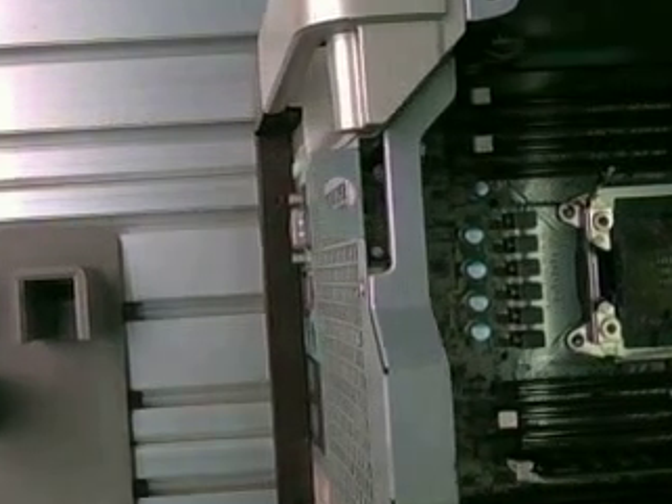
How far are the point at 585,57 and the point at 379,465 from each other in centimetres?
22.9

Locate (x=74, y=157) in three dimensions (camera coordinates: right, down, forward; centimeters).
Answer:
(-11.8, -4.3, 36.3)

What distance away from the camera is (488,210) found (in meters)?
0.37

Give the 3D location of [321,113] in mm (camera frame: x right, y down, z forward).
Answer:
(-6, -50, 304)

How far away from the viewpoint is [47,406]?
352mm

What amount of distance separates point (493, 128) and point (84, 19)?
0.615ft

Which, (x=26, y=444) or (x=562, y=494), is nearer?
(x=26, y=444)

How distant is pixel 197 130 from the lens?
37.3cm

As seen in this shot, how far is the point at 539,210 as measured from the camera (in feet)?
1.23

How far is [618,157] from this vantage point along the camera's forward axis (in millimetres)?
382

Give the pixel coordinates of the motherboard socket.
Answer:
(666, 268)

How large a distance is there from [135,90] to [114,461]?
166 millimetres

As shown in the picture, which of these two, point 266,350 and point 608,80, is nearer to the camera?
point 266,350

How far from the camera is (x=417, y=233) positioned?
0.749ft

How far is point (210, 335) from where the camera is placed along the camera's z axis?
37.0cm

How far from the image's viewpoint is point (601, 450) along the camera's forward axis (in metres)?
0.38

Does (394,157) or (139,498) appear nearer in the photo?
(394,157)

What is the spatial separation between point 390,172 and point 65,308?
18.3 cm
